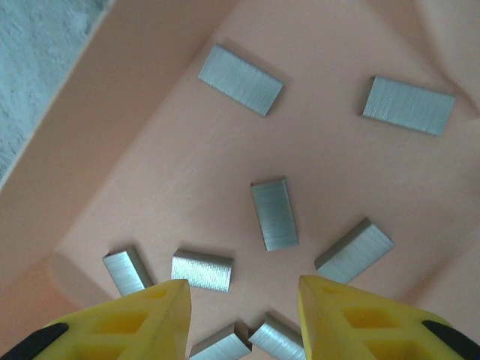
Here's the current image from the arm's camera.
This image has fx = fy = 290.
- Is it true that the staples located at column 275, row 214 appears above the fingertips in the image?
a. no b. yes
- b
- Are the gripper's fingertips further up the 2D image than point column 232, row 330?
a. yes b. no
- a
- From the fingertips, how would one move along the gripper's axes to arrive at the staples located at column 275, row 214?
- Right: 0.5 inches, up: 0.6 inches, forward: 0.9 inches
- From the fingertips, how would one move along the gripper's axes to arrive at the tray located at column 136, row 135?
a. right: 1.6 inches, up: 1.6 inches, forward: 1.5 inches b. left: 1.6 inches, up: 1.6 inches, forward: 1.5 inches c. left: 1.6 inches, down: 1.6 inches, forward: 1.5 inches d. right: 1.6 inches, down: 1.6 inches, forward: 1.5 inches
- b
